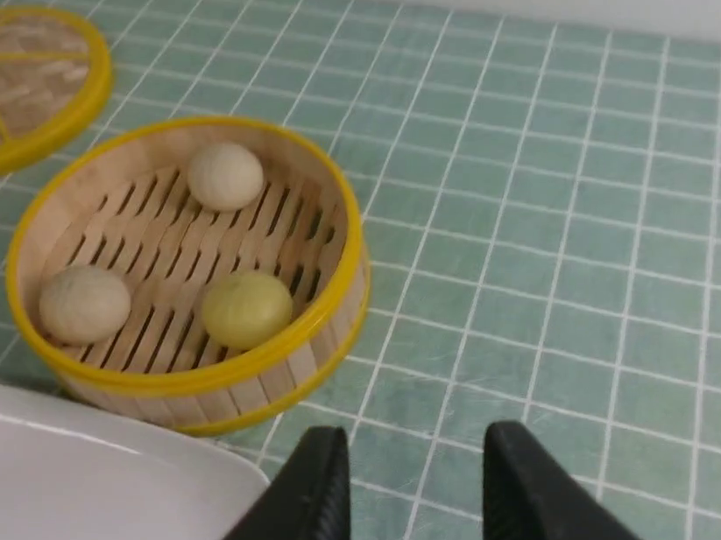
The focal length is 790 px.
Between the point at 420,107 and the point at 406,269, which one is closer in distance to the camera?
the point at 406,269

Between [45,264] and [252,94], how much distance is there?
0.806 ft

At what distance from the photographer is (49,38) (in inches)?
28.89

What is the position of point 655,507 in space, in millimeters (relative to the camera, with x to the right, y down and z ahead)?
(164, 132, 437)

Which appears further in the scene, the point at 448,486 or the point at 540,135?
the point at 540,135

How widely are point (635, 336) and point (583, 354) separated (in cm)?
3.7

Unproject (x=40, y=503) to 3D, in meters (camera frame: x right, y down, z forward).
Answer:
(-0.186, 0.136, 0.469)

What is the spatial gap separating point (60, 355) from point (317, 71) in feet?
1.195

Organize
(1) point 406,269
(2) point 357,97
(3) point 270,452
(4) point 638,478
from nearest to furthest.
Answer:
(4) point 638,478
(3) point 270,452
(1) point 406,269
(2) point 357,97

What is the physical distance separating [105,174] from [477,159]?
0.921 ft

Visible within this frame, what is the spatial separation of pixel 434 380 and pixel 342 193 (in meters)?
0.136

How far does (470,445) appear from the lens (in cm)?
47.1

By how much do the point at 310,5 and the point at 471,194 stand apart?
30.1 cm

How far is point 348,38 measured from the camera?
741mm

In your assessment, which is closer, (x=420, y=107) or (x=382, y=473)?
(x=382, y=473)

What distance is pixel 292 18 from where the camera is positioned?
77.1 cm

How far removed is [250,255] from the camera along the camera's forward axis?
0.547 meters

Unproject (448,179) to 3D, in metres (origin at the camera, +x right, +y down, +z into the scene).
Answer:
(0.069, -0.070, 0.613)

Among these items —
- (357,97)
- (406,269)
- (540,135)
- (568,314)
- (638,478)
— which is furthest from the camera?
(357,97)

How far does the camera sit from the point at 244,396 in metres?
0.469

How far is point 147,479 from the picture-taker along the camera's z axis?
0.468m

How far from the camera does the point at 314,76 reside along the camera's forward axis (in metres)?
0.710

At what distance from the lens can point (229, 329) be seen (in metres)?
0.473
